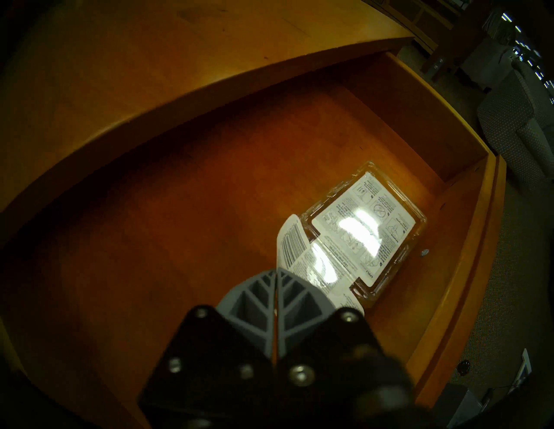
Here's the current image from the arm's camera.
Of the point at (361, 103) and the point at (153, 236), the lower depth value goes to the point at (153, 236).
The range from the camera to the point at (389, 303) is 6.3 inches.
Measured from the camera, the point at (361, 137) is 10.2 inches away.
